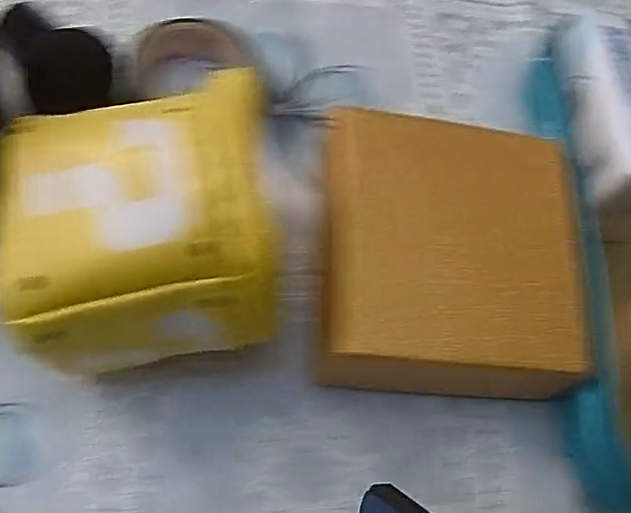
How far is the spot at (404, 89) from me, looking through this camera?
294 millimetres
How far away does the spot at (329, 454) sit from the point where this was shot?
240 millimetres
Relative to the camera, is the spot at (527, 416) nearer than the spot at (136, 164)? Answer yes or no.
No
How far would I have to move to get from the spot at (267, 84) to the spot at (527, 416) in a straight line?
163 millimetres
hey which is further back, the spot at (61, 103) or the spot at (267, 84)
The spot at (267, 84)
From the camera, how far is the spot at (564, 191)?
252 millimetres
